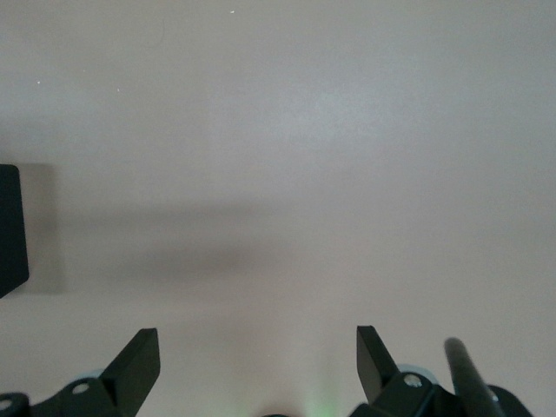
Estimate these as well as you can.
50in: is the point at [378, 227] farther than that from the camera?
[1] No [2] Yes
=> [1]
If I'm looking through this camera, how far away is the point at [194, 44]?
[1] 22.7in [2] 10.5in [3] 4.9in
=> [1]
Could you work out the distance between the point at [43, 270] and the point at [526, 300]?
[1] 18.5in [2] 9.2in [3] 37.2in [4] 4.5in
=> [3]
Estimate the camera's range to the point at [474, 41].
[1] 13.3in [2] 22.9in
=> [2]
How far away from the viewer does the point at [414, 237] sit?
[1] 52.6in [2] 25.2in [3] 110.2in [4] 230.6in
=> [2]
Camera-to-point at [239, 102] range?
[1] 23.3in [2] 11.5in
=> [1]
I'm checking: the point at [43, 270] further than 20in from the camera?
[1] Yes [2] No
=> [1]
